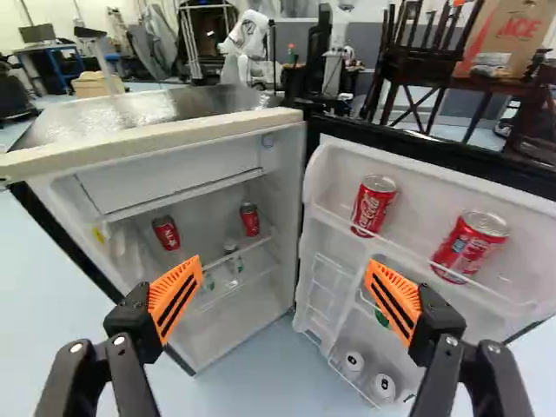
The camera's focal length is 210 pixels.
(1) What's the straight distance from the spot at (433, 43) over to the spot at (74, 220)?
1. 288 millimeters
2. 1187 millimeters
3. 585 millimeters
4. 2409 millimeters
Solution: 4. 2409 millimeters
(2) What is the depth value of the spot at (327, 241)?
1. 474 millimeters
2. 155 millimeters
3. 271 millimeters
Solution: 1. 474 millimeters
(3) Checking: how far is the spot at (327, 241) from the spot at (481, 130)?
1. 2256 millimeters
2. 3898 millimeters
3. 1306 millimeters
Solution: 2. 3898 millimeters
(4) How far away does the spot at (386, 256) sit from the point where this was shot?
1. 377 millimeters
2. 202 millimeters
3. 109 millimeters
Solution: 1. 377 millimeters
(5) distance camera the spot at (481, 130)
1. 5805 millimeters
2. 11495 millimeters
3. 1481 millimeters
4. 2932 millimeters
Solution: 4. 2932 millimeters
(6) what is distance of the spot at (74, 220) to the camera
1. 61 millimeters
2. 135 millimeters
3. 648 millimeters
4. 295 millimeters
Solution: 4. 295 millimeters
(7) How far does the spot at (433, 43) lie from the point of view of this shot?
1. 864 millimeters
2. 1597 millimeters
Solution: 2. 1597 millimeters
